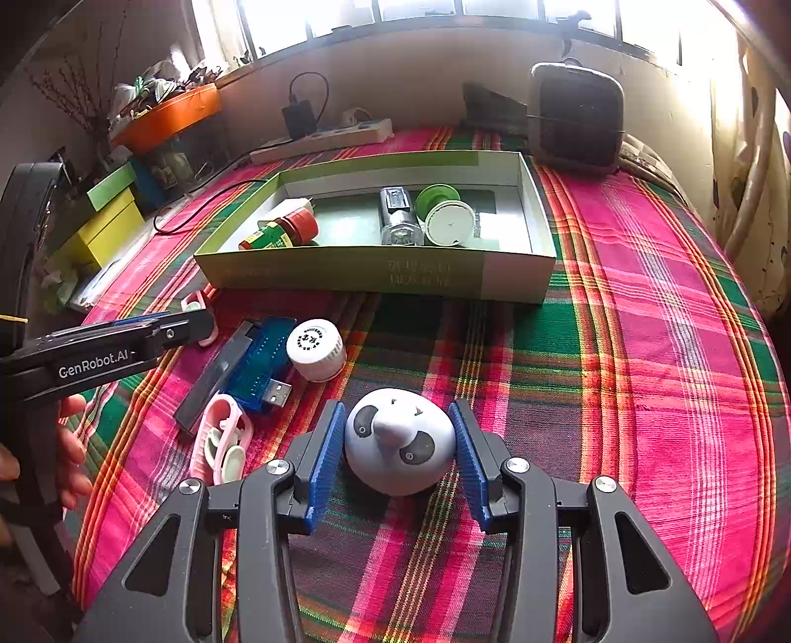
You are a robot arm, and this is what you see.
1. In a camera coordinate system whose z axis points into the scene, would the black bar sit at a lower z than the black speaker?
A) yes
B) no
A)
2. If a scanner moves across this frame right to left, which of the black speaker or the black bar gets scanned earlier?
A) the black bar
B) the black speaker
B)
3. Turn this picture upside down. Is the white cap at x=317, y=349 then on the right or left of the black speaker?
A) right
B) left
A)
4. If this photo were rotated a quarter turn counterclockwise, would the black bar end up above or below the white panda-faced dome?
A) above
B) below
B)
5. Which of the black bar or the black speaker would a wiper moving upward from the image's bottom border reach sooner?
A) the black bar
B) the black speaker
A)
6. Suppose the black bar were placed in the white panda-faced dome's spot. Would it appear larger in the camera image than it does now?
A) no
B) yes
B)
